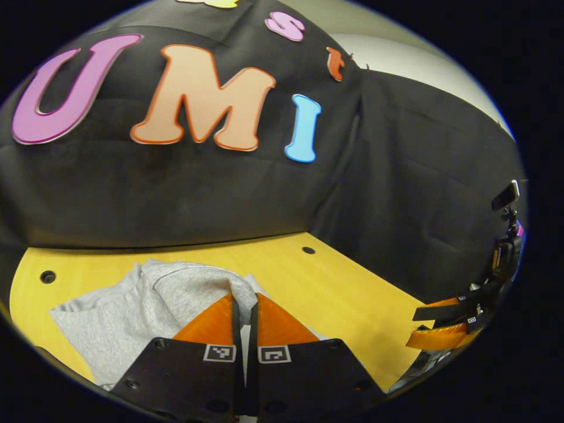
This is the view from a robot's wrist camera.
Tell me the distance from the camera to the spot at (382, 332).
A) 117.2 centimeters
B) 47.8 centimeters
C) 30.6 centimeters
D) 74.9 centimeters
C
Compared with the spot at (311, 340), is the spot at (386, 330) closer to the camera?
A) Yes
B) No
B
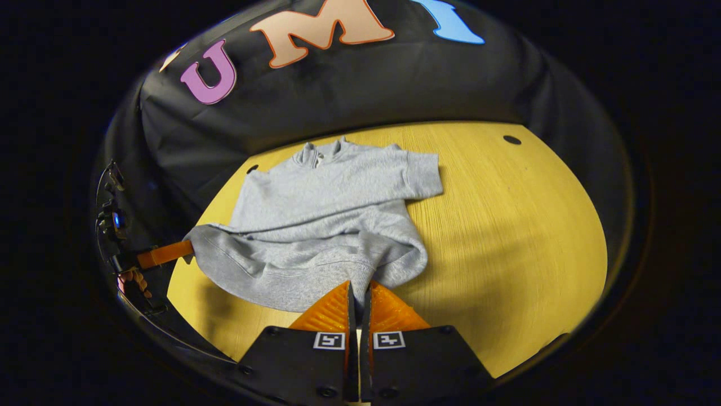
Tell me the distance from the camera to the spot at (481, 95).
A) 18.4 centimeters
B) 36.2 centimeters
B
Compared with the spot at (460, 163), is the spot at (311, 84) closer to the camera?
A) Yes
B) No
B
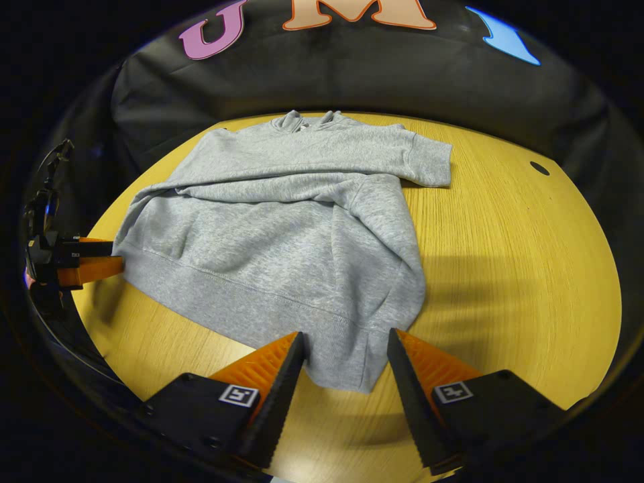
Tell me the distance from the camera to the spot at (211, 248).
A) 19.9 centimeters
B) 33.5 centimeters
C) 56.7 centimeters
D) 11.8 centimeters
A
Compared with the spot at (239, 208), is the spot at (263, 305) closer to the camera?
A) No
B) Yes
B
